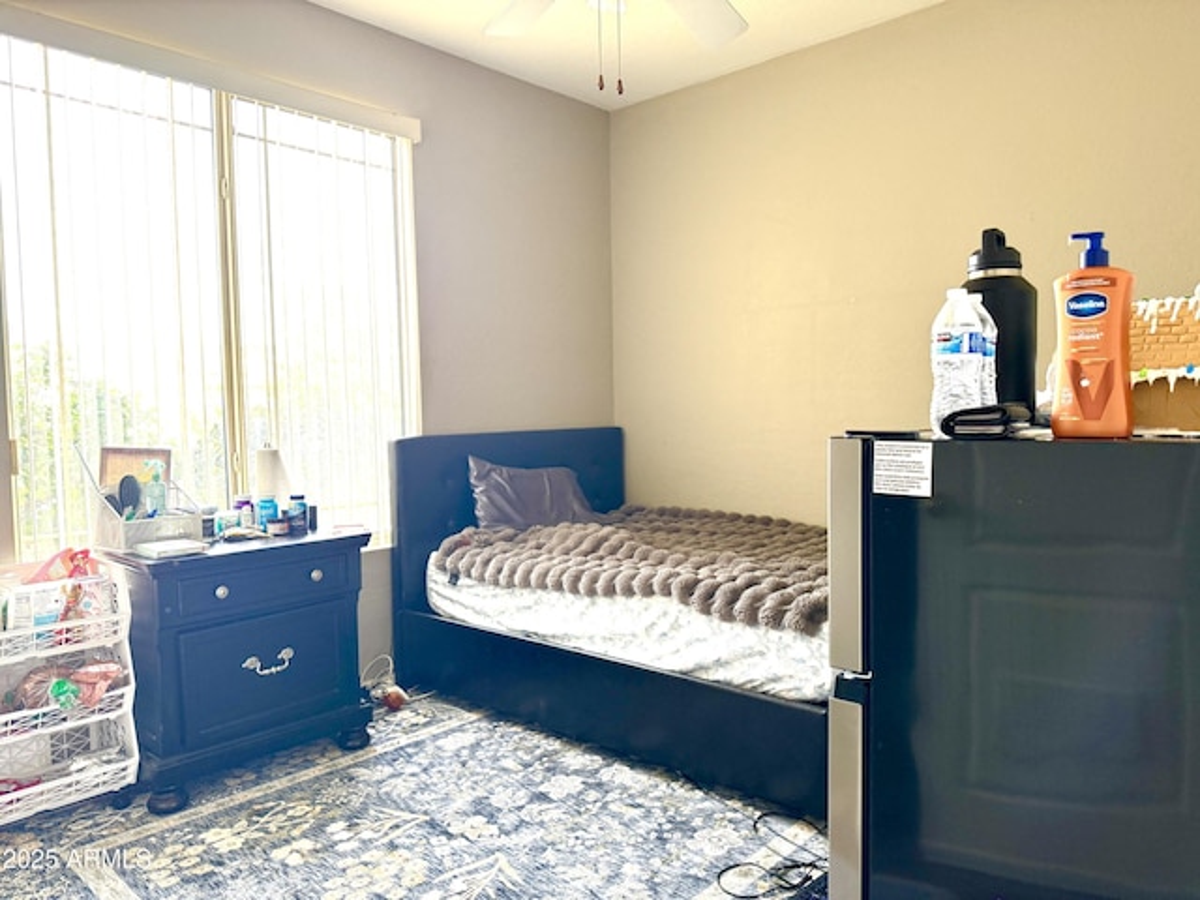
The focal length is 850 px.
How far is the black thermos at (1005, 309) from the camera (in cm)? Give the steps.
Edge pixels: (981, 233), (1035, 410)
True size across the line of sight ≈ 26.1 cm
Size in pixels = √((1035 - 981)² + (410 - 233)²) = 185 px
Depth = focal length · true size / size in pixels = 850 · 26.1 / 185 = 119.9 cm
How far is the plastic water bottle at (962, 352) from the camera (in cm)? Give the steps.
Edge pixels: (962, 288), (934, 435)
True size across the line of sight ≈ 19.9 cm
Size in pixels = √((962 - 934)² + (435 - 288)²) = 150 px
Depth = focal length · true size / size in pixels = 850 · 19.9 / 150 = 112.8 cm
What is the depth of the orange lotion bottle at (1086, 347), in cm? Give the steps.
Edge pixels: (1091, 231), (1091, 439)
True size across the line of sight ≈ 25.7 cm
Size in pixels = 439 - 231 = 208 px
Depth = focal length · true size / size in pixels = 850 · 25.7 / 208 = 105.0 cm
